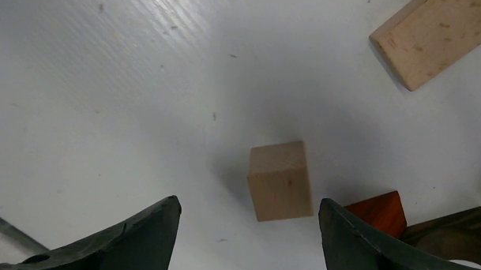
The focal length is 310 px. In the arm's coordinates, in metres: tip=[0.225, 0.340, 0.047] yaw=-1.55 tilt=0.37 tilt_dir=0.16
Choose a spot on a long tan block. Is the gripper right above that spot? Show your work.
Long tan block: pixel (438, 30)
Spot straight below the gripper: (249, 196)
Error right in the image ≈ 0.079 m
Error up in the image ≈ 0.075 m
Image right, in the arm's axes = (cos(yaw), sin(yaw)) = (cos(-1.55), sin(-1.55)) = (0.021, -1.000)
Image up, in the arm's axes = (-sin(yaw), cos(yaw)) = (1.000, 0.021)
Move = error right * image right + error up * image up = 0.079 * (0.021, -1.000) + 0.075 * (1.000, 0.021) = (0.077, -0.077) m
Target = tip + move = (0.225, 0.340) + (0.077, -0.077) = (0.302, 0.263) m
Distance to move = sqrt(0.077^2 + (-0.077)^2) = 0.109 m
Lined up (within 0.02 m)? 0.109 >= 0.02, so no
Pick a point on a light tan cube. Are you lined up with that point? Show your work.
Light tan cube: pixel (279, 181)
Spot straight below the gripper: (249, 196)
Error right in the image ≈ 0.015 m
Error up in the image ≈ 0.010 m
Image right, in the arm's axes = (cos(yaw), sin(yaw)) = (cos(-1.55), sin(-1.55)) = (0.021, -1.000)
Image up, in the arm's axes = (-sin(yaw), cos(yaw)) = (1.000, 0.021)
Move = error right * image right + error up * image up = 0.015 * (0.021, -1.000) + 0.010 * (1.000, 0.021) = (0.010, -0.015) m
Target = tip + move = (0.225, 0.340) + (0.010, -0.015) = (0.235, 0.325) m
Distance to move = sqrt(0.010^2 + (-0.015)^2) = 0.018 m
Lined up (within 0.02 m)? 0.018 < 0.02, so yes
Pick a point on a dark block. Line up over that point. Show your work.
Dark block: pixel (461, 234)
Spot straight below the gripper: (249, 196)
Error right in the image ≈ 0.123 m
Error up in the image ≈ -0.036 m
Image right, in the arm's axes = (cos(yaw), sin(yaw)) = (cos(-1.55), sin(-1.55)) = (0.021, -1.000)
Image up, in the arm's axes = (-sin(yaw), cos(yaw)) = (1.000, 0.021)
Move = error right * image right + error up * image up = 0.123 * (0.021, -1.000) + (-0.036) * (1.000, 0.021) = (-0.033, -0.124) m
Target = tip + move = (0.225, 0.340) + (-0.033, -0.124) = (0.192, 0.216) m
Distance to move = sqrt((-0.033)^2 + (-0.124)^2) = 0.128 m
Lined up to begin with (within 0.02 m)? 0.128 >= 0.02, so no
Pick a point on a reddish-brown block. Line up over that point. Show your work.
Reddish-brown block: pixel (379, 214)
Spot straight below the gripper: (249, 196)
Error right in the image ≈ 0.074 m
Error up in the image ≈ -0.024 m
Image right, in the arm's axes = (cos(yaw), sin(yaw)) = (cos(-1.55), sin(-1.55)) = (0.021, -1.000)
Image up, in the arm's axes = (-sin(yaw), cos(yaw)) = (1.000, 0.021)
Move = error right * image right + error up * image up = 0.074 * (0.021, -1.000) + (-0.024) * (1.000, 0.021) = (-0.022, -0.075) m
Target = tip + move = (0.225, 0.340) + (-0.022, -0.075) = (0.203, 0.265) m
Distance to move = sqrt((-0.022)^2 + (-0.075)^2) = 0.078 m
Lined up to begin with (within 0.02 m)? 0.078 >= 0.02, so no
